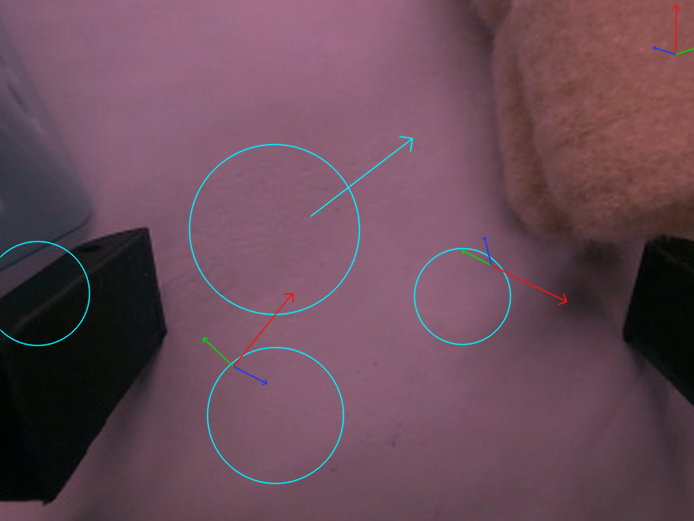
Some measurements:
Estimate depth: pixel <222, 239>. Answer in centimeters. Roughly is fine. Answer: 10 cm
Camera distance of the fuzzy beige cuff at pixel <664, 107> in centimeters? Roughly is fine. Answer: 8 cm
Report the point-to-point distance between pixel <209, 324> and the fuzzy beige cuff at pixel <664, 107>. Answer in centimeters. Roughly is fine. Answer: 9 cm
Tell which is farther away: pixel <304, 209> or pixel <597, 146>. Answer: pixel <304, 209>
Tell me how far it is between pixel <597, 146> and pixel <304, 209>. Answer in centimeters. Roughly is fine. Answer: 6 cm
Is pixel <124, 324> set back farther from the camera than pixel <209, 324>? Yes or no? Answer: no
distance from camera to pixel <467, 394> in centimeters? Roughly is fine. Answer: 9 cm
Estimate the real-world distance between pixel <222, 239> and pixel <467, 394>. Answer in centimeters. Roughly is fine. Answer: 6 cm
